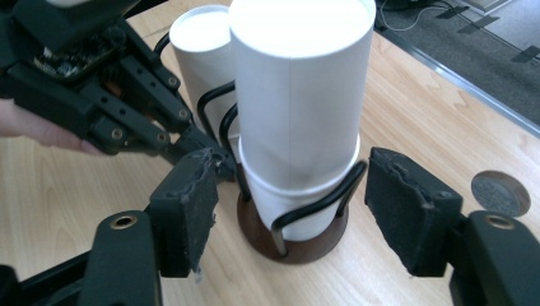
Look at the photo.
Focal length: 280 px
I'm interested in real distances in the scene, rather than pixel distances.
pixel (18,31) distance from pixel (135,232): 127 mm.
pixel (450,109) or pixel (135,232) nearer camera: Pixel (135,232).
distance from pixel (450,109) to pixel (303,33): 288 mm.
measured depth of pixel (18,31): 125 mm.
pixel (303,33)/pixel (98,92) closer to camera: Pixel (303,33).
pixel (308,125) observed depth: 132 mm.
